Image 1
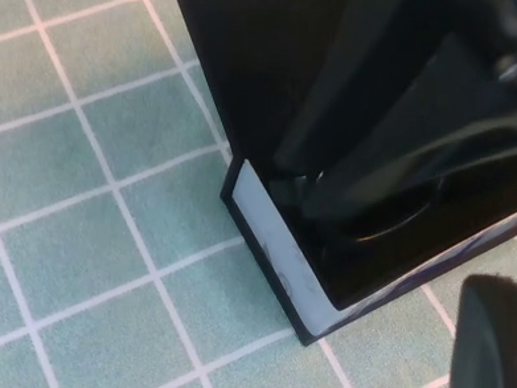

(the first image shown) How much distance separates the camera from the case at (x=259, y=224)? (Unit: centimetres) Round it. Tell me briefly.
About 29 cm from the camera.

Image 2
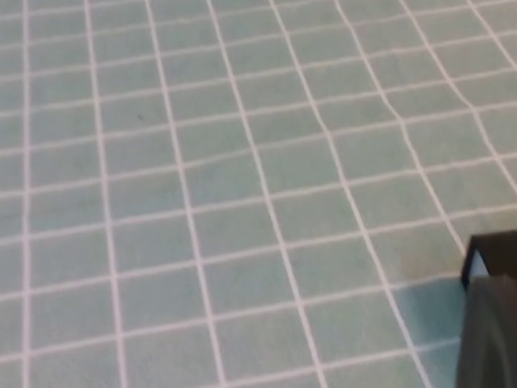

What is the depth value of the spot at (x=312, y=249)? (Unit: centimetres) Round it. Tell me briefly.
About 45 cm from the camera.

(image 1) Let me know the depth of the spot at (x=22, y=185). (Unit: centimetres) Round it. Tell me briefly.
Looks like 30 cm.

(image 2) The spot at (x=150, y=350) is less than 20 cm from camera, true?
no

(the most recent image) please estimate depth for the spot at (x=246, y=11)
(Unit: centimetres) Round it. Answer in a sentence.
The spot at (x=246, y=11) sits about 62 cm away.

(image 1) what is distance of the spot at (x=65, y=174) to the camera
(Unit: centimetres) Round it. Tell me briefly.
Close to 31 cm.

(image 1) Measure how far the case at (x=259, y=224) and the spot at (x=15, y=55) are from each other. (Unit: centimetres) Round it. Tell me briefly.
Around 13 cm.

